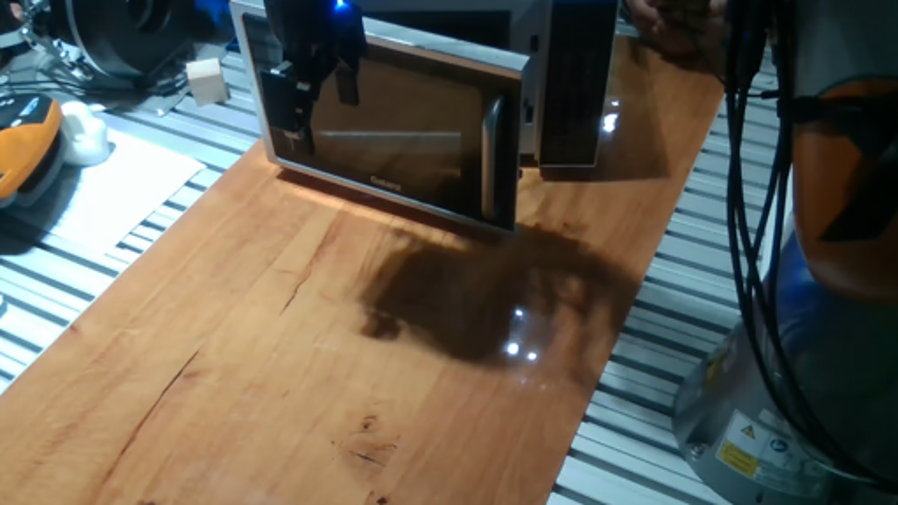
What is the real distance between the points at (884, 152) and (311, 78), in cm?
48.8
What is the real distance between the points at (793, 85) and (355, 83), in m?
0.460
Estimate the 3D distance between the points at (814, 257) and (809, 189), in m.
0.046
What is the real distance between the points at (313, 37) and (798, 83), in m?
0.410
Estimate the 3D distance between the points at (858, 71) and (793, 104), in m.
0.047
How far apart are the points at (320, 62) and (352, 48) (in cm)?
9.1
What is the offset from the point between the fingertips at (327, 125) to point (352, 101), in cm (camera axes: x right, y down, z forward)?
2.3, -3.0, 2.1
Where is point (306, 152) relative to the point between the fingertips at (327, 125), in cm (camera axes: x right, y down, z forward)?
-1.7, 3.3, -3.2
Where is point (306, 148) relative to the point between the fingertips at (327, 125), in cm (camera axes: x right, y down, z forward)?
-1.6, 3.0, -3.6
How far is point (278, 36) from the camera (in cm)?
72.8
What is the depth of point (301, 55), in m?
0.735
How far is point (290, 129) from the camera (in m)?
0.755
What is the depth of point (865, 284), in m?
0.507
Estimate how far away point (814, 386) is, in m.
0.663
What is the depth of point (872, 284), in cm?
50.4
